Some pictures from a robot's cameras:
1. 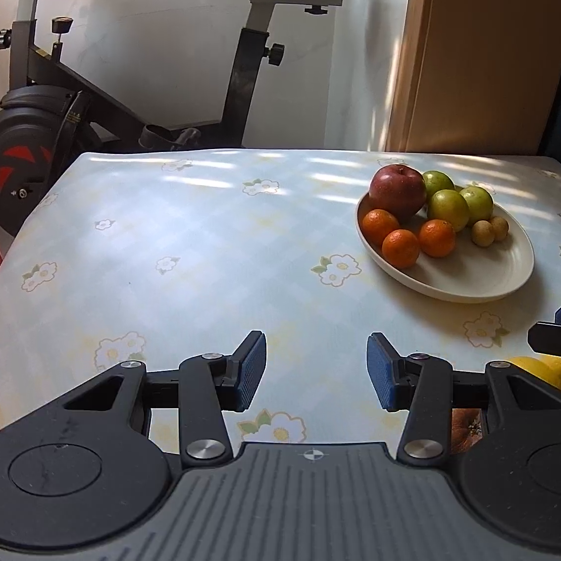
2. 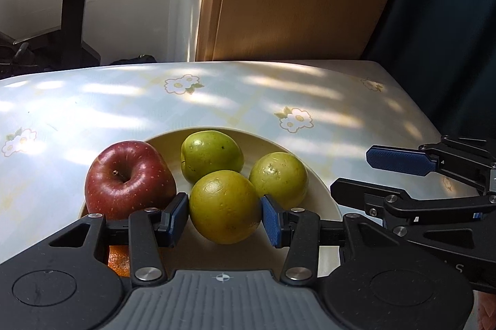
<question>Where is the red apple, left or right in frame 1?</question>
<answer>right</answer>
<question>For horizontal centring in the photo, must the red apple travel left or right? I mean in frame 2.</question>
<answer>right</answer>
